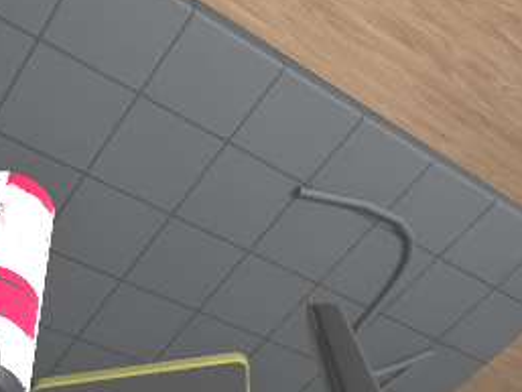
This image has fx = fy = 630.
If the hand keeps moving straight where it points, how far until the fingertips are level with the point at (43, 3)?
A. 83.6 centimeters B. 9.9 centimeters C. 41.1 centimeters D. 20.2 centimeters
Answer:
D
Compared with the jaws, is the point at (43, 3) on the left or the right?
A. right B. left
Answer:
B
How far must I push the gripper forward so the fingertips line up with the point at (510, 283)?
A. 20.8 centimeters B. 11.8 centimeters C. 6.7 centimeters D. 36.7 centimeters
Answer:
A
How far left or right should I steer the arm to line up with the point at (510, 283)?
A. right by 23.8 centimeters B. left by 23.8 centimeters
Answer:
A
